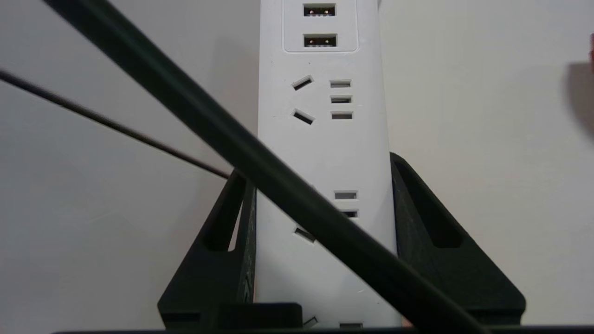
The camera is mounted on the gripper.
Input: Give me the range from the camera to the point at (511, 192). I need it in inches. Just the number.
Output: 9.0
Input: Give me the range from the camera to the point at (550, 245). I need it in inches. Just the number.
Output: 8.1
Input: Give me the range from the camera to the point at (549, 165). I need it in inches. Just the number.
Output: 8.8
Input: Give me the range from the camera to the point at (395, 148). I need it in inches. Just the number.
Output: 11.6
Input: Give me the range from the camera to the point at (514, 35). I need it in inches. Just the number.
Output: 10.6
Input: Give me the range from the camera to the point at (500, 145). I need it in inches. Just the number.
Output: 9.7
